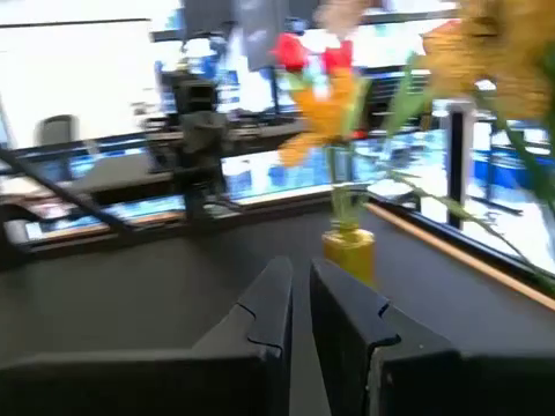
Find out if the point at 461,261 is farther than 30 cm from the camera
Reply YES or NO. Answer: YES
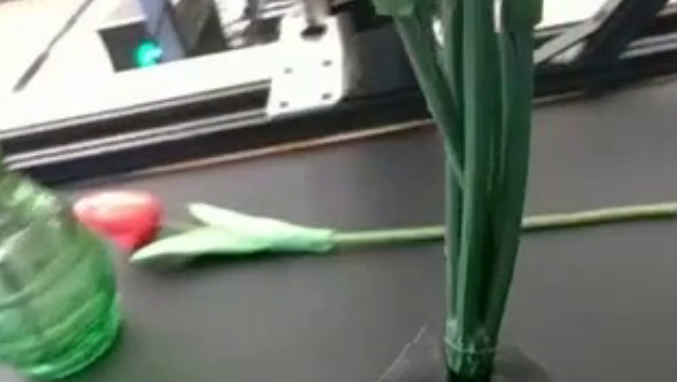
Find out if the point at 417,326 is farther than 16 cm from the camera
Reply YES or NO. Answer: YES
